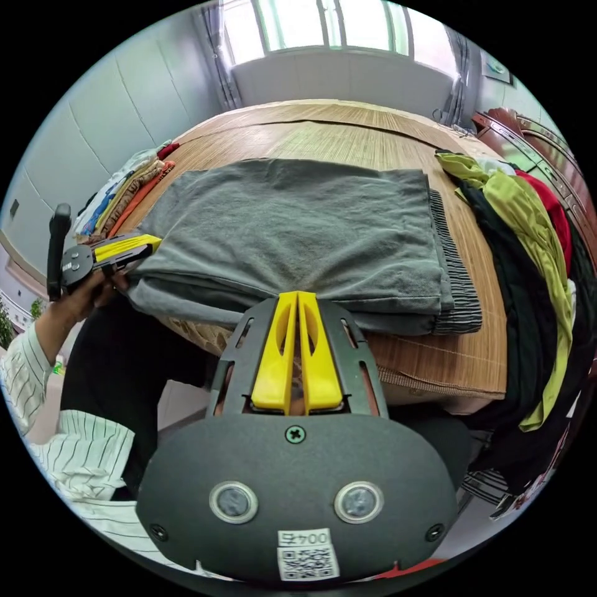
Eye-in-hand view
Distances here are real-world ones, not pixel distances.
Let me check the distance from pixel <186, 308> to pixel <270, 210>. It comes to 7.0 inches.
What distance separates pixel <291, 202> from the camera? Its depth is about 9.2 inches.
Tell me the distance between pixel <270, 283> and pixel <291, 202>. The distance is about 5.5 inches.
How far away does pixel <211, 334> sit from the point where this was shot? About 9.0 inches.
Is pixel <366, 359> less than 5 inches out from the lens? Yes
